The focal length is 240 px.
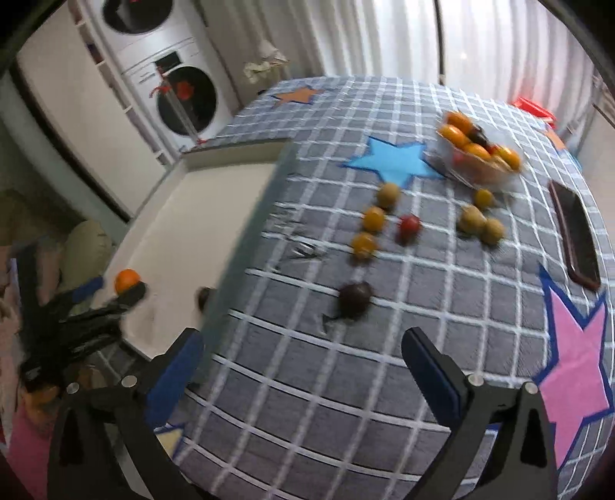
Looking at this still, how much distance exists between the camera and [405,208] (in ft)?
0.708

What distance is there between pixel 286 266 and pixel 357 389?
120 mm

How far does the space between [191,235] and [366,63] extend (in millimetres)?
1542

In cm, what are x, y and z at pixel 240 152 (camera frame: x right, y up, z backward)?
(-8.5, 15.5, -29.8)

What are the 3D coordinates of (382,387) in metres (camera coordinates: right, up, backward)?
(0.057, -0.088, -0.143)

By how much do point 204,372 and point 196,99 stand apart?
1.605 m

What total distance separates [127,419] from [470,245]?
0.836ft

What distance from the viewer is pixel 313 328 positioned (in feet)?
0.587

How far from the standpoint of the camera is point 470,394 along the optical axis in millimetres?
56

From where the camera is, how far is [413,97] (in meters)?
0.347

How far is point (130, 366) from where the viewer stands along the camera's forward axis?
18.9 cm

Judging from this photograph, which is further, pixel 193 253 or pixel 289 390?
pixel 193 253

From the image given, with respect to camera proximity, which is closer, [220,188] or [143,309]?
[143,309]

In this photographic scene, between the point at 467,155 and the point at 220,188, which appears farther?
the point at 220,188

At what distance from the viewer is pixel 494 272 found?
0.159 meters

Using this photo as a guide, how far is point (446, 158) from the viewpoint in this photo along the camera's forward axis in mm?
212

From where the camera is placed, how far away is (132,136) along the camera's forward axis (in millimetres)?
682
